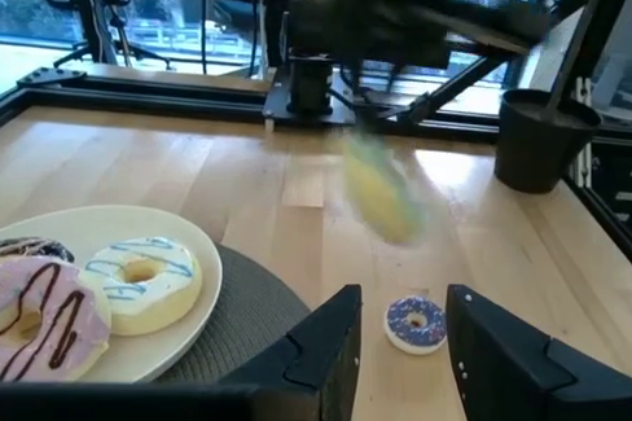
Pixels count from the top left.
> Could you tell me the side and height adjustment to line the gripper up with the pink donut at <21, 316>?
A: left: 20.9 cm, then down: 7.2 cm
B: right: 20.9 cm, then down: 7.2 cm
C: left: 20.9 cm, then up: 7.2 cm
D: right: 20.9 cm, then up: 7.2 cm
A
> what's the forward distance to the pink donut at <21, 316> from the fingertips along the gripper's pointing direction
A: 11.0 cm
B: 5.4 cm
A
